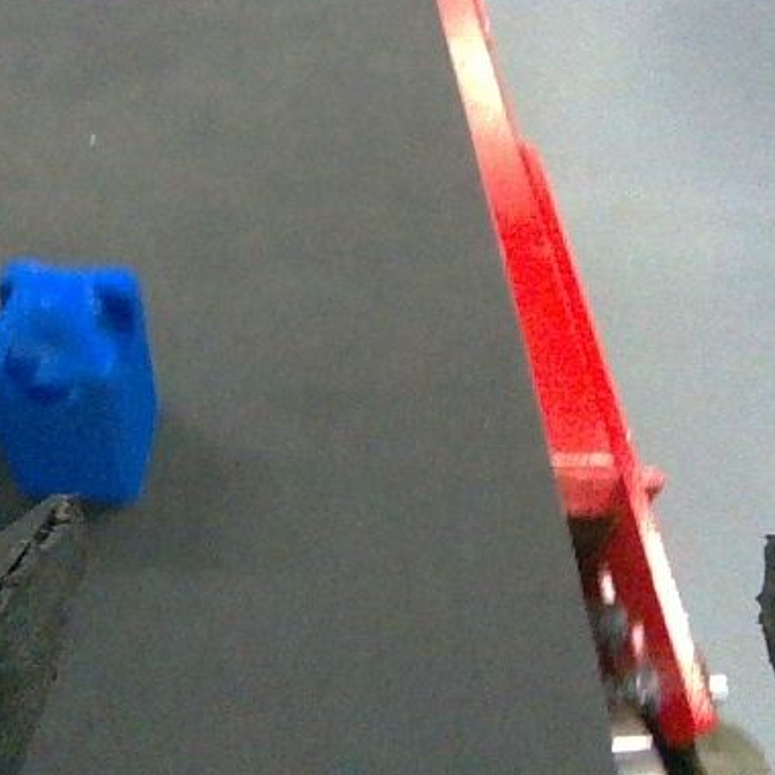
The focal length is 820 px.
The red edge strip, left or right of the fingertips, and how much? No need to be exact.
Right by 0.09 metres
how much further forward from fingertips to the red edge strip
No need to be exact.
0.21 metres
